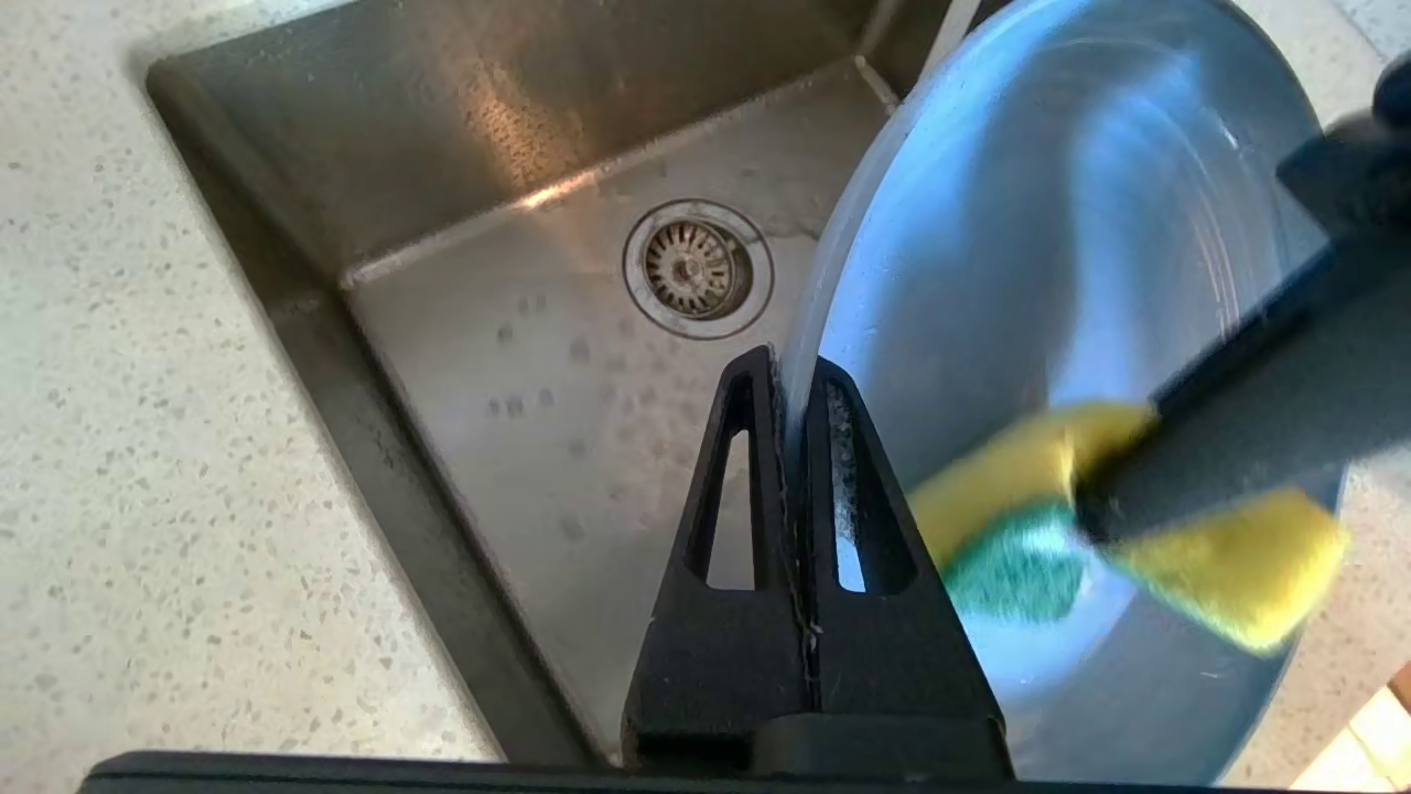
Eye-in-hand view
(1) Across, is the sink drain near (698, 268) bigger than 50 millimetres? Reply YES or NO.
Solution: YES.
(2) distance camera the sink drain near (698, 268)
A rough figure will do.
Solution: 54 centimetres.
